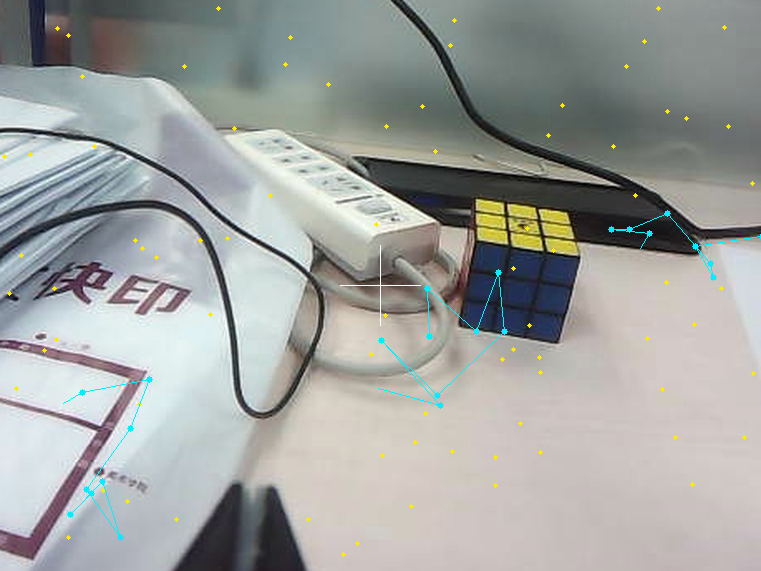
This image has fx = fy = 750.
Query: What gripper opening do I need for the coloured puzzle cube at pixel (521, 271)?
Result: Approximately 5.8 cm.
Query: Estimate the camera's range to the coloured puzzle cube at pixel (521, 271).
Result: Somewhere near 41.7 cm.
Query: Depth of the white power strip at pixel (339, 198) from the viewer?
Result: Looks like 48.3 cm.
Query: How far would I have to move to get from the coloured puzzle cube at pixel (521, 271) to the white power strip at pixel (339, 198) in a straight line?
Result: Somewhere around 12.6 cm.
